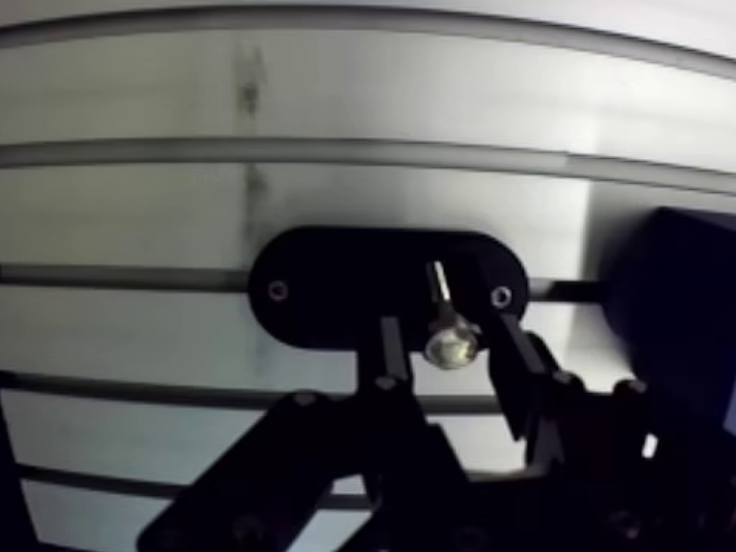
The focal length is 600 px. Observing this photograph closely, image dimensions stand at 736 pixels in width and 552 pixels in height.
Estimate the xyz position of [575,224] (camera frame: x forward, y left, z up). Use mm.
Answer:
(223, -82, 20)

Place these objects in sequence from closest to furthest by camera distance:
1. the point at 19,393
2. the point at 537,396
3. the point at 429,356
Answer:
the point at 537,396
the point at 429,356
the point at 19,393

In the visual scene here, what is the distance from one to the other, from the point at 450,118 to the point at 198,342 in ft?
0.425

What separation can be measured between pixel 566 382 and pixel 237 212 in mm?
134

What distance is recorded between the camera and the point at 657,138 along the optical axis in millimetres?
215

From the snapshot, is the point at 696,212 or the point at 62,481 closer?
the point at 696,212

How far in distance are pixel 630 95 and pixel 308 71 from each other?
125 mm

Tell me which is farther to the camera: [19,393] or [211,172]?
[19,393]

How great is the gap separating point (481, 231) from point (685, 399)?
0.334ft

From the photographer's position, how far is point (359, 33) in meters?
0.201

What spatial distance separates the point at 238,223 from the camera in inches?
8.54

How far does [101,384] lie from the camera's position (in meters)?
0.238

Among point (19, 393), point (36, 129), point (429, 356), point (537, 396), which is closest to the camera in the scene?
point (537, 396)

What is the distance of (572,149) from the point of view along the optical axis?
21.5cm

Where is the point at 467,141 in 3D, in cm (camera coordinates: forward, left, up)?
(21.3, -3.7, 4.9)

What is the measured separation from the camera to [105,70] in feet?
0.654

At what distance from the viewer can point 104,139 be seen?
20.6 cm

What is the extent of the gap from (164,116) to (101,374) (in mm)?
110

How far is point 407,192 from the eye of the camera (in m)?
0.217

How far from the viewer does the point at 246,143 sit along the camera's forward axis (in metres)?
0.215

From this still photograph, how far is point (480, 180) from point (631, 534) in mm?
158

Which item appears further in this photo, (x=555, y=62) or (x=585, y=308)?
(x=585, y=308)

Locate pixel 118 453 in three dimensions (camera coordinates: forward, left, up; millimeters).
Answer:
(240, 111, -79)
